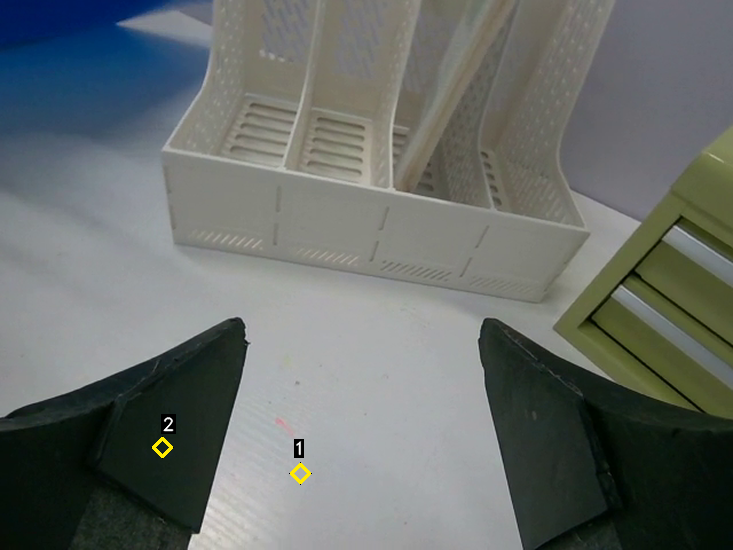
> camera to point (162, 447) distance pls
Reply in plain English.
The depth at point (162, 447) is 9.3 centimetres.
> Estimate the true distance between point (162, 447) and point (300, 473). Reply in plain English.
Point (300, 473) lies at a distance from point (162, 447) of about 19.3 centimetres.
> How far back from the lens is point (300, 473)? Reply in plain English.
From the viewpoint of this photo, point (300, 473) is 26.7 centimetres away.
